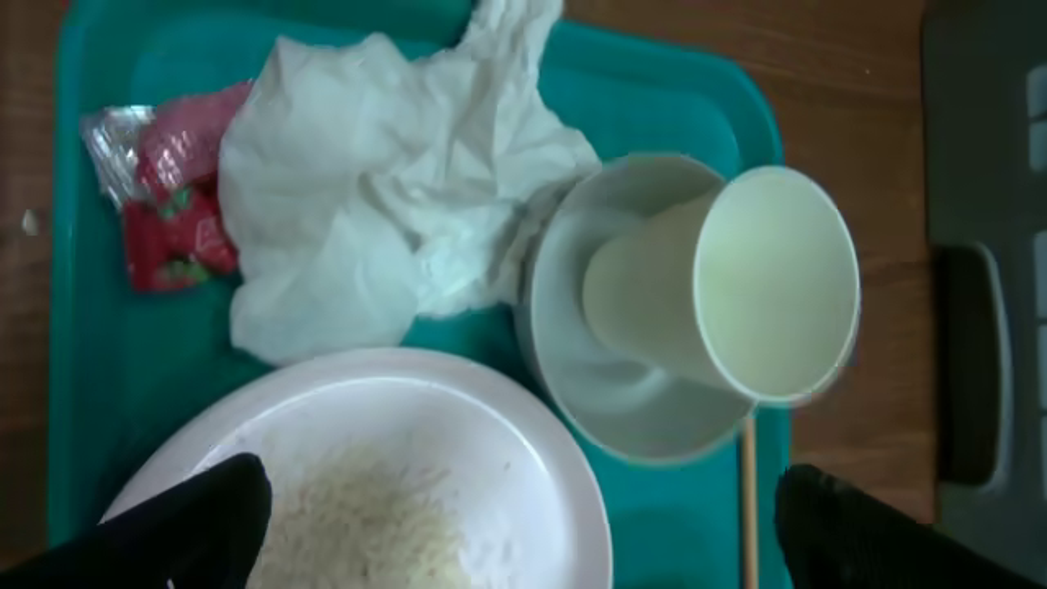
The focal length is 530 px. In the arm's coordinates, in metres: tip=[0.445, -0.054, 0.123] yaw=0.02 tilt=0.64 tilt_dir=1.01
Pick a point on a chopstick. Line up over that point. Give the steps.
Chopstick: at (750, 524)
Spot straight below the gripper: (405, 401)
Offset right in the picture ≈ 0.184 m
Offset up in the picture ≈ -0.074 m
Picture right, in the arm's axes = (cos(yaw), sin(yaw)) = (cos(0.02), sin(0.02)) = (1.000, 0.020)
Picture up, in the arm's axes = (-sin(yaw), cos(yaw)) = (-0.020, 1.000)
Move = offset right × picture right + offset up × picture up = 0.184 × (1.000, 0.020) + (-0.074) × (-0.020, 1.000) = (0.185, -0.070) m
Goal = tip + move = (0.445, -0.054) + (0.185, -0.070) = (0.630, -0.124) m
Distance to move = √(0.185² + (-0.070)²) = 0.198 m
Lined up to begin with (within 0.02 m)? 0.198 ≥ 0.02, so no
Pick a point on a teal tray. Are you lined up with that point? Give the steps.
Teal tray: at (148, 362)
Spot straight below the gripper: (405, 401)
Offset right in the picture ≈ -0.087 m
Offset up in the picture ≈ 0.015 m
Picture right, in the arm's axes = (cos(yaw), sin(yaw)) = (cos(0.02), sin(0.02)) = (1.000, 0.020)
Picture up, in the arm's axes = (-sin(yaw), cos(yaw)) = (-0.020, 1.000)
Move = offset right × picture right + offset up × picture up = -0.087 × (1.000, 0.020) + 0.015 × (-0.020, 1.000) = (-0.087, 0.013) m
Goal = tip + move = (0.445, -0.054) + (-0.087, 0.013) = (0.358, -0.041) m
Distance to move = √((-0.087)² + 0.013²) = 0.088 m
Lined up (within 0.02 m)? 0.088 ≥ 0.02, so no
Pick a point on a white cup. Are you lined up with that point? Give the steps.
White cup: at (750, 341)
Spot straight below the gripper: (405, 401)
Offset right in the picture ≈ 0.111 m
Offset up in the picture ≈ 0.025 m
Picture right, in the arm's axes = (cos(yaw), sin(yaw)) = (cos(0.02), sin(0.02)) = (1.000, 0.020)
Picture up, in the arm's axes = (-sin(yaw), cos(yaw)) = (-0.020, 1.000)
Move = offset right × picture right + offset up × picture up = 0.111 × (1.000, 0.020) + 0.025 × (-0.020, 1.000) = (0.111, 0.027) m
Goal = tip + move = (0.445, -0.054) + (0.111, 0.027) = (0.556, -0.027) m
Distance to move = √(0.111² + 0.027²) = 0.114 m
Lined up (within 0.02 m)? 0.114 ≥ 0.02, so no
